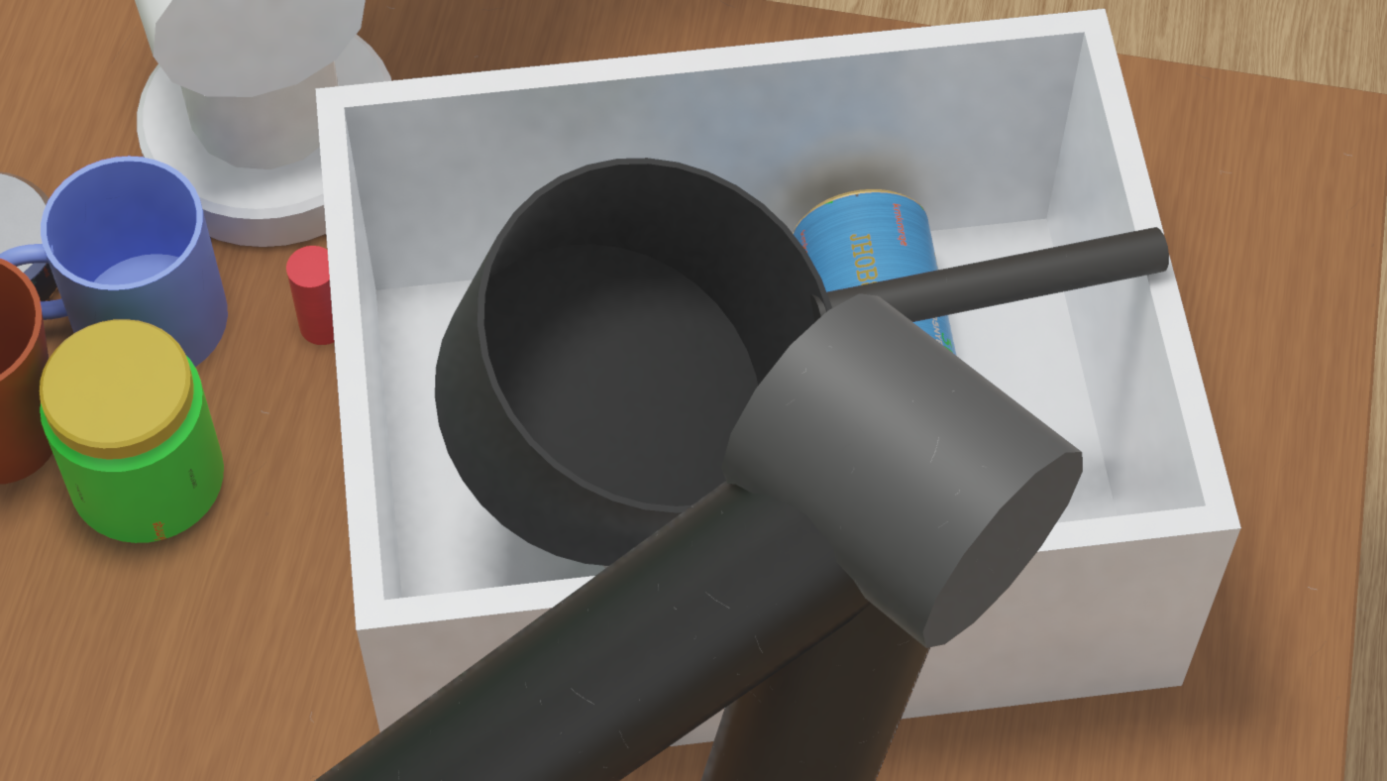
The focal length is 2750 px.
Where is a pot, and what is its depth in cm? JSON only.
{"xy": [661, 342], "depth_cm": 133.4}
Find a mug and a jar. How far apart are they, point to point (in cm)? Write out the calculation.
Mug: pixel (131, 244), depth ≈ 150.4 cm
Jar: pixel (131, 430), depth ≈ 134.6 cm
Offset in the image plane ≈ 10.5 cm
Depth offset = 150.4 − 134.6 = 15.8 cm
Straight-line distance = √(offset in the image plane² + depth offset²) = √(10.5² + 15.8²) = 19.0 cm
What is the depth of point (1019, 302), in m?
1.50
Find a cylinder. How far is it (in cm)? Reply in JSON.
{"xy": [312, 293], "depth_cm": 144.7}
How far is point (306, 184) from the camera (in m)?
1.50
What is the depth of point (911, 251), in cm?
143.9
